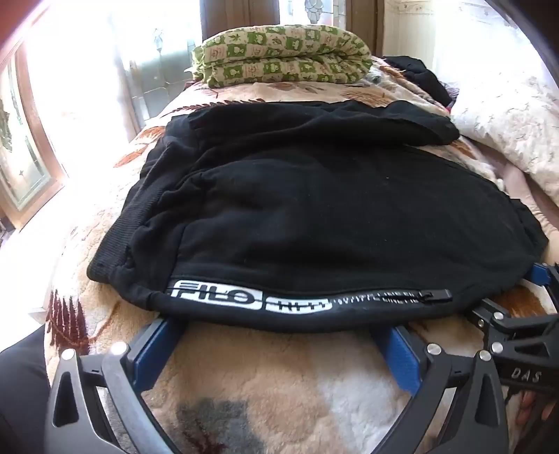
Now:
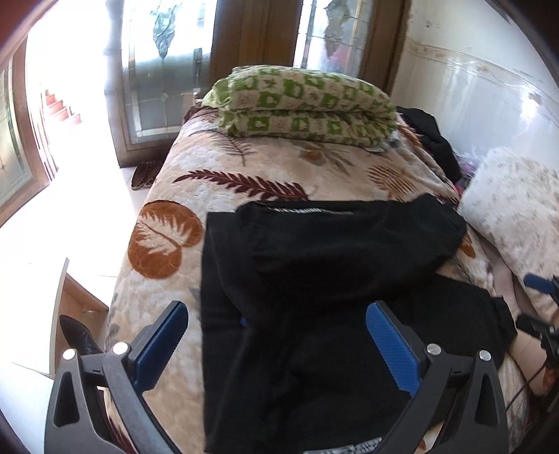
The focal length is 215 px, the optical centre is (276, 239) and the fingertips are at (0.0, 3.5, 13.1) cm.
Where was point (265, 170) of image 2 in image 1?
[232, 96]
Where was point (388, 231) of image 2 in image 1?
[349, 111]
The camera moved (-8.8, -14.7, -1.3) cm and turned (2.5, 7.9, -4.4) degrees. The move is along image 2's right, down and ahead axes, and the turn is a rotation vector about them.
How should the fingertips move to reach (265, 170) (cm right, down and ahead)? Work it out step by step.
Match in image 1: (232, 96)
Lens distortion: too large to triangulate
Depth by eye ≈ 34.7 cm
Right of the camera ≈ -1.9 cm
Down from the camera ≈ -11.6 cm
Offset = (right, down, depth) - fingertips = (-1.9, -11.6, 34.7) - (0.0, 3.5, 13.1) = (-1.9, -15.1, 21.6) cm
Between the fingers? no
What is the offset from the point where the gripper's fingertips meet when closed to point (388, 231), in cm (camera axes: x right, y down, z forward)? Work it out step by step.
Match in image 1: (349, 111)
Lens distortion: too large to triangulate
Depth by eye ≈ 27.7 cm
Right of the camera ≈ 16.0 cm
Down from the camera ≈ -1.2 cm
Offset = (right, down, depth) - fingertips = (16.0, -1.2, 27.7) - (0.0, 3.5, 13.1) = (16.0, -4.7, 14.6) cm
Between the fingers? no
